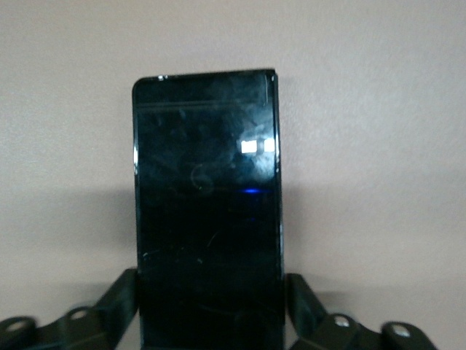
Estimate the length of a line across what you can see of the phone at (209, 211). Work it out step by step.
True size ≈ 6.8 cm
Opposite edges: (136, 214), (280, 209)
Size in the image = √((280 - 136)² + (214 - 209)²) = 144 px
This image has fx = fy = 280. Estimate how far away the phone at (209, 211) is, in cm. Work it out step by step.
Depth = focal length · true size / size in the image = 280 · 6.8 / 144 = 13.2 cm
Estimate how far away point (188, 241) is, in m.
0.132
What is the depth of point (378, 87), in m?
0.140
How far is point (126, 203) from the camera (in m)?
0.152
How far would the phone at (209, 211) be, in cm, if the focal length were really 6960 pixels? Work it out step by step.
Depth = focal length · true size / size in the image = 6960 · 6.8 / 144 = 328.7 cm
